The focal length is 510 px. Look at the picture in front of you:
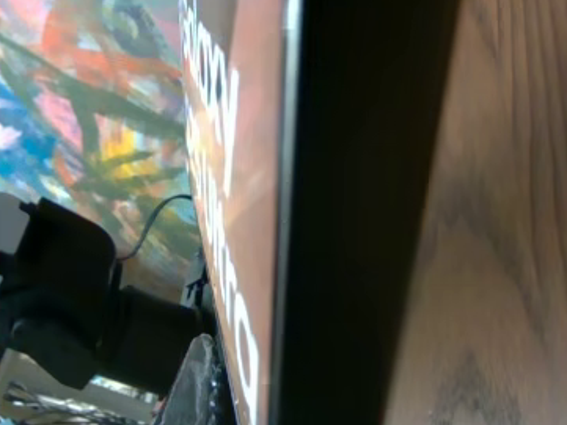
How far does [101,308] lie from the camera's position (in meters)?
0.305

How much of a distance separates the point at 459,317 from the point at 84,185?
4.049ft

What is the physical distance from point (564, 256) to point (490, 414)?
64 mm

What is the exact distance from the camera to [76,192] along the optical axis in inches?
52.11

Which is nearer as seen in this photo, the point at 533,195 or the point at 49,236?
the point at 533,195

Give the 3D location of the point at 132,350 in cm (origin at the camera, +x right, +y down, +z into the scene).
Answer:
(-9.6, 8.8, 31.9)

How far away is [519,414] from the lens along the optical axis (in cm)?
19.1

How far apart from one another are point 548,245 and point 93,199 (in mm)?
1293

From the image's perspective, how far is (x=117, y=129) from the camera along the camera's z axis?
43.14 inches

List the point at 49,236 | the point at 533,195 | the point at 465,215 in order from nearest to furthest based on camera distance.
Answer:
the point at 533,195
the point at 465,215
the point at 49,236

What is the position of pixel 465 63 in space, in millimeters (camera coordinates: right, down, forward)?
(101, -84, 295)

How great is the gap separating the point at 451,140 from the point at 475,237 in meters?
0.063

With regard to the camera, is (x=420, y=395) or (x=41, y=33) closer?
(x=420, y=395)

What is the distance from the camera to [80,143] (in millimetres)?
1149

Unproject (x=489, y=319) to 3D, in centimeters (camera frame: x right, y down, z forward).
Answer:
(8.1, 4.3, 21.7)

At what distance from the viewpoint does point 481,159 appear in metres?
0.255

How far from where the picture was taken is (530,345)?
19.9cm

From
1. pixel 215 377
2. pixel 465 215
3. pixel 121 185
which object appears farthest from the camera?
pixel 121 185

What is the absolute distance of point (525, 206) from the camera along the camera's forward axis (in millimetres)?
225

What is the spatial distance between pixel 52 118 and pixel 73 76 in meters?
0.163

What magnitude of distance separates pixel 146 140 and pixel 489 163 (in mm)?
962

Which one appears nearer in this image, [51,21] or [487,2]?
[487,2]

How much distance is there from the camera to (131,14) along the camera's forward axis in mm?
833
